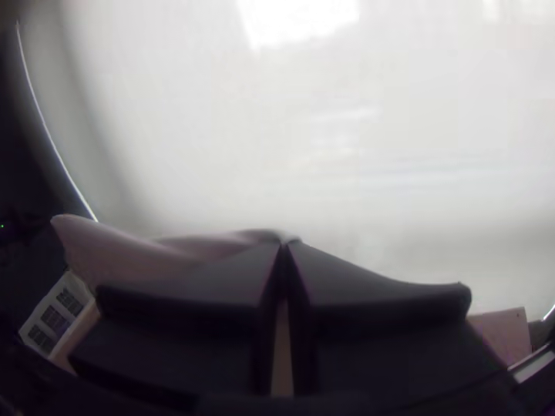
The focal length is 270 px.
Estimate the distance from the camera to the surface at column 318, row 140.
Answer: Roughly 0.457 m from the viewpoint.
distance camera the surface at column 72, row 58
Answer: It's 0.523 m away.
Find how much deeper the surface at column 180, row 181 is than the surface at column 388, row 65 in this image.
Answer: The surface at column 180, row 181 is farther by 0.295 m.
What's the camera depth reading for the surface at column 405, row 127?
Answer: I'd say 0.387 m.
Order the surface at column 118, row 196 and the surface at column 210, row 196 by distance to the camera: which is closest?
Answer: The closer one is the surface at column 210, row 196.
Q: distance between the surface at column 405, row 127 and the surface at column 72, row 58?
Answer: The distance is about 0.907 m.
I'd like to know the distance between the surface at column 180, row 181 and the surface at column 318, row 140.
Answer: I'd say 0.368 m.
